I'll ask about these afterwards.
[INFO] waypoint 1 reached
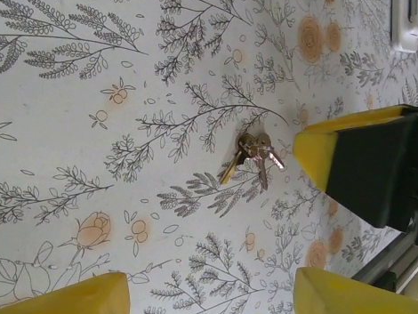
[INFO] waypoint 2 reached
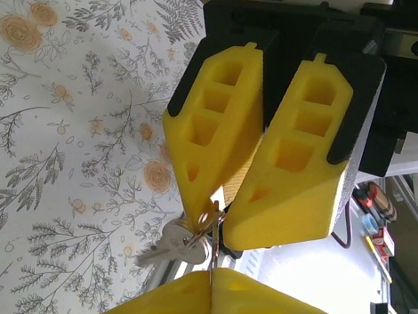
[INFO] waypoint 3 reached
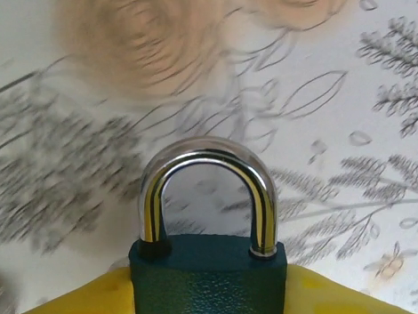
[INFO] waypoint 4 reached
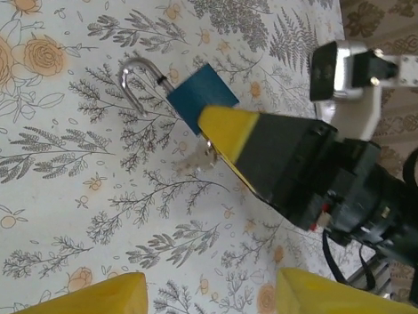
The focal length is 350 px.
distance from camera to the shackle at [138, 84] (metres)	0.300
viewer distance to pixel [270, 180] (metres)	0.218
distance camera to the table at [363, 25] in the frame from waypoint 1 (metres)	0.367
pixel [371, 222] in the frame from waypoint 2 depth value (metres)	0.853
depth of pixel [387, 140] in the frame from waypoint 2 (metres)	0.148
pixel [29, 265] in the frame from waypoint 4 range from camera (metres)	0.222
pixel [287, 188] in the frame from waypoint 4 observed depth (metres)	0.220
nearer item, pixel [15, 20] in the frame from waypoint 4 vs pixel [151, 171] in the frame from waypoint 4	pixel [15, 20] in the frame from waypoint 4
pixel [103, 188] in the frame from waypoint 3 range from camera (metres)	0.093
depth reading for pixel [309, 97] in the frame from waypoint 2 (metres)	0.114
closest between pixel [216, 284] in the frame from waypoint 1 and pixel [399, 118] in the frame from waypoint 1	pixel [399, 118] in the frame from waypoint 1
